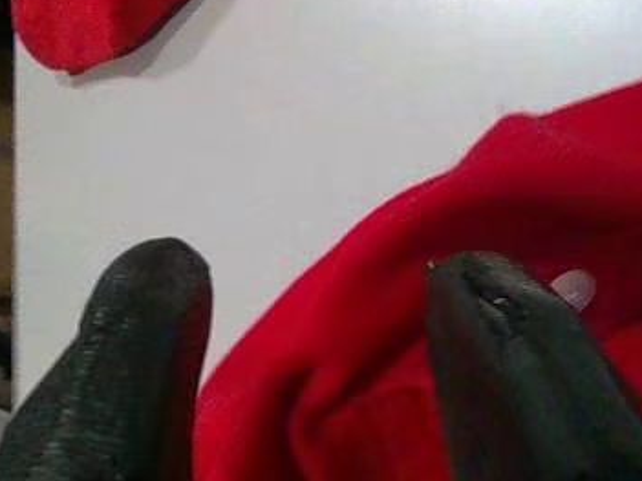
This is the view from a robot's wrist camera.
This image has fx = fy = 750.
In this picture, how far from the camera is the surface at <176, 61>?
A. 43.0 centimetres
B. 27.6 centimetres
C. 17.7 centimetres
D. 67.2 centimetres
A.
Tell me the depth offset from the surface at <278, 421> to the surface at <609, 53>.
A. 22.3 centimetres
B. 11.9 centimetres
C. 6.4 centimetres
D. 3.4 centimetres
C.
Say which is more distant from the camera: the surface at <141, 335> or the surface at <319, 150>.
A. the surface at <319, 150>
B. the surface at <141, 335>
A.
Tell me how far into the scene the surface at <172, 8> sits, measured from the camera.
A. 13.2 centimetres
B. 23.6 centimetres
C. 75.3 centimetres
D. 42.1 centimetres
D.
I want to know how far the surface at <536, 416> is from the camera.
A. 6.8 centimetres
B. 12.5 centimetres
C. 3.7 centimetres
A.
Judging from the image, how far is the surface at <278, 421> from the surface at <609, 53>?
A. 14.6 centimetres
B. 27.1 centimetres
A.
